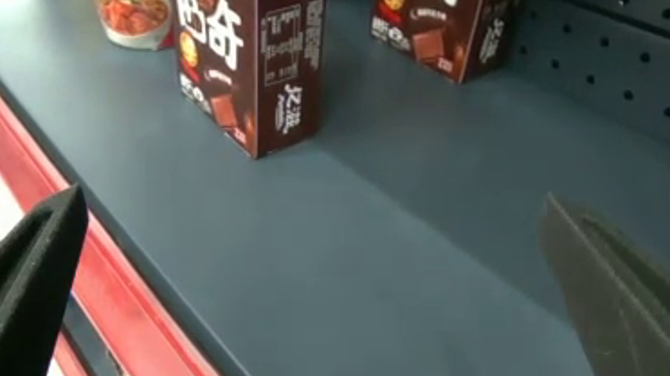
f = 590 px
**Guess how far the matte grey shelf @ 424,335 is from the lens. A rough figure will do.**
~26 cm.

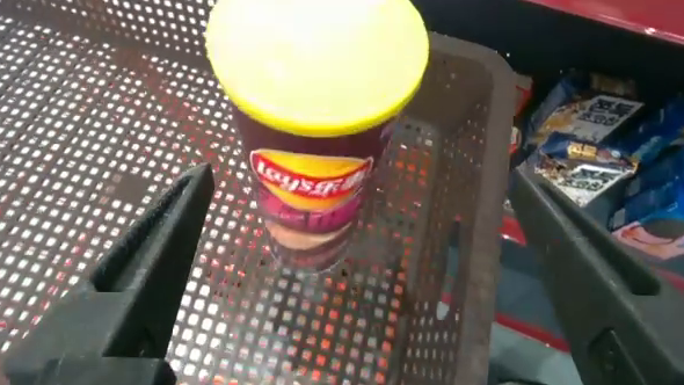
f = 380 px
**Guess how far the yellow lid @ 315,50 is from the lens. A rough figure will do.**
~13 cm.

